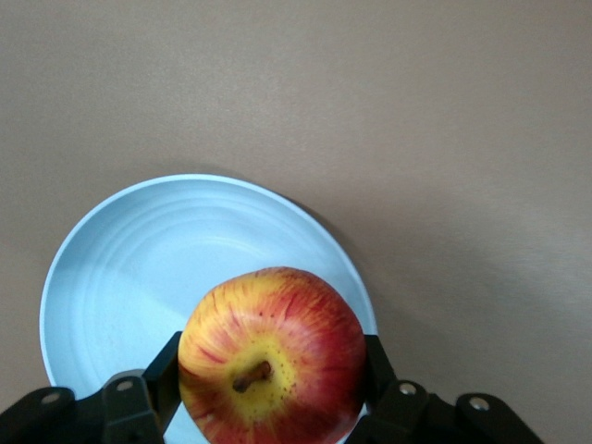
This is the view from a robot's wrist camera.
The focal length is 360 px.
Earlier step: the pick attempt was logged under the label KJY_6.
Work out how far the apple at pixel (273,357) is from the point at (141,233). It comes to 13.8cm.
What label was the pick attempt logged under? KJY_6
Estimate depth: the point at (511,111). Depth: 19.7cm.
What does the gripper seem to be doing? It seems to be picking up an apple from a plate or placing it there.
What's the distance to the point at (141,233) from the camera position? Depth: 21.7cm.
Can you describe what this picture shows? A red-and-yellow apple sits between two black gripper fingers above a light blue plate on a plain brownish-grey surface.
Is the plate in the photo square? No, the plate is round.
